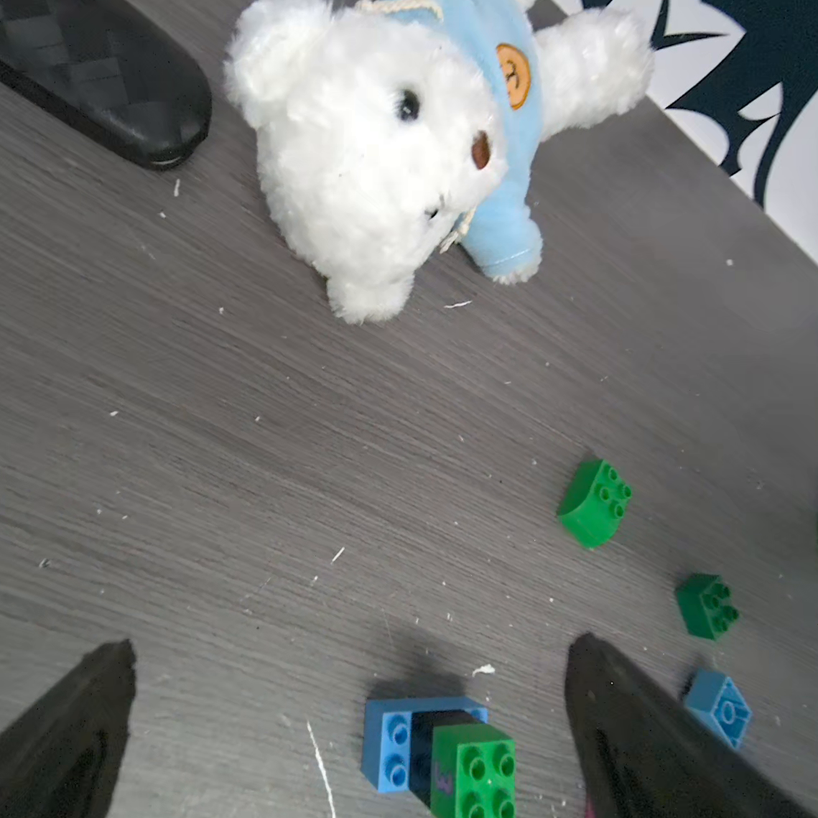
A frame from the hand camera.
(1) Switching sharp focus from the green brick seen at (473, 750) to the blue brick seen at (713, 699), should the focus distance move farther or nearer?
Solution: farther
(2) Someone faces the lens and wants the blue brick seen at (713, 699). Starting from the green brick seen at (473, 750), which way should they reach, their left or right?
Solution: left
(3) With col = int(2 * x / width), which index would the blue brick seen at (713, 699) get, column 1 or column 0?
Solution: column 1
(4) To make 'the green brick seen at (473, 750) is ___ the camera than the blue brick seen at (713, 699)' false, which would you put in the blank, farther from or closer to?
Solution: farther from
